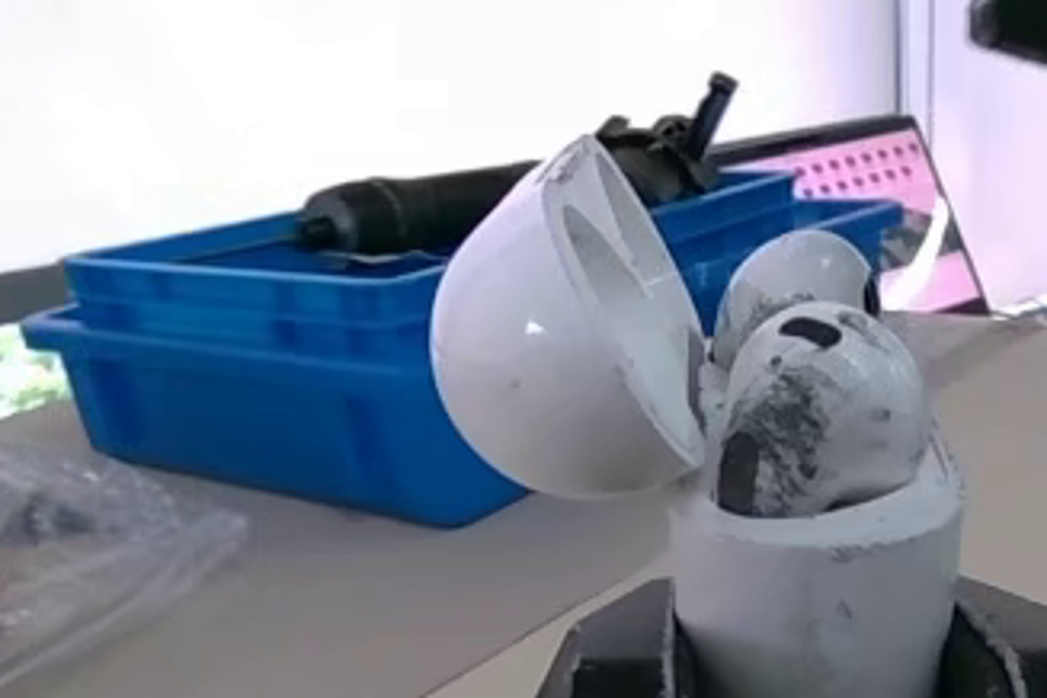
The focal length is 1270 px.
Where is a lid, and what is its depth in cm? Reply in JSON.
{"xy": [565, 340], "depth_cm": 7.3}
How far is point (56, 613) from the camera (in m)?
0.34
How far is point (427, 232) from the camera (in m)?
0.58
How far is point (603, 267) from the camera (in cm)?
8.1
